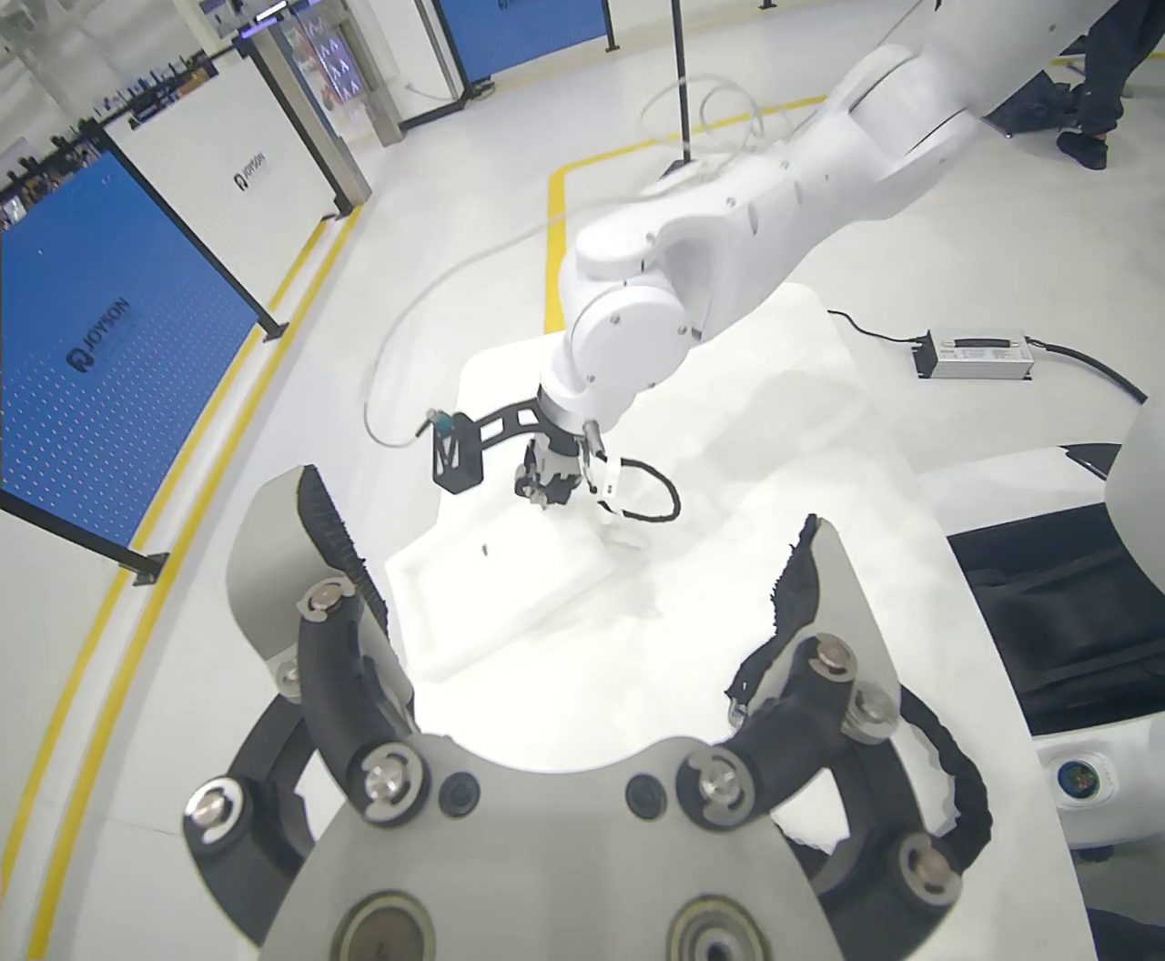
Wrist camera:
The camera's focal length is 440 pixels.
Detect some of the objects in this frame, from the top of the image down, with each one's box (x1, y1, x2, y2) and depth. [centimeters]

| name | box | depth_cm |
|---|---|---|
| blue partition panel | [442, 0, 605, 82] | 377.1 |
| white partition panel | [361, 0, 462, 120] | 377.9 |
| white partition panel | [110, 60, 334, 303] | 227.0 |
| silver power adapter | [913, 329, 1035, 380] | 116.9 |
| white rectangular tray | [386, 498, 613, 682] | 54.0 |

